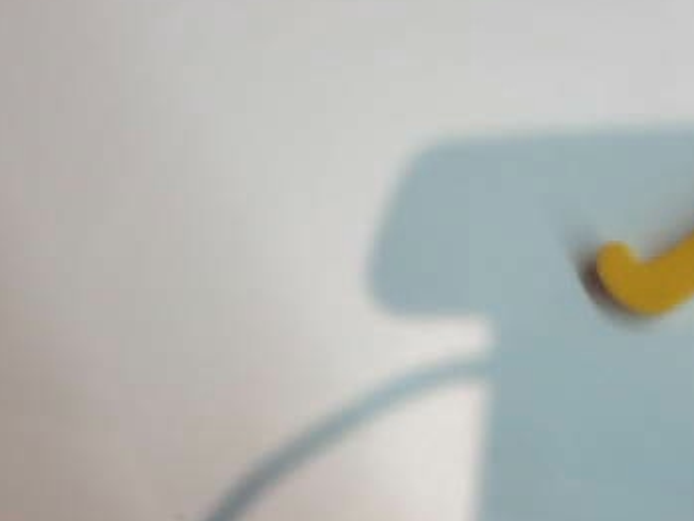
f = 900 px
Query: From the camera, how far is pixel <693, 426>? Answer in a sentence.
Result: Pixel <693, 426> is at a depth of 119 millimetres.
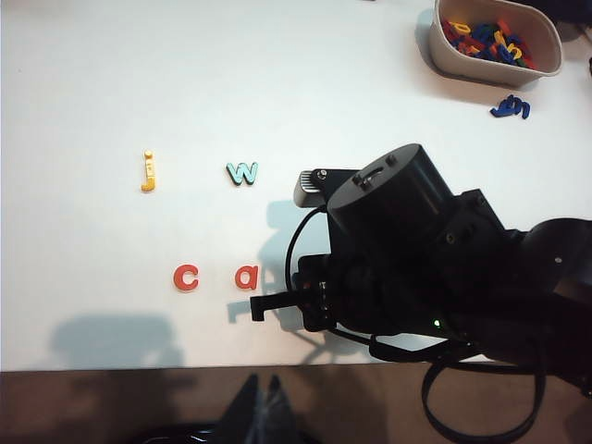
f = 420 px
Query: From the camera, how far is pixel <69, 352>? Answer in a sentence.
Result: Pixel <69, 352> is at a depth of 356 millimetres.
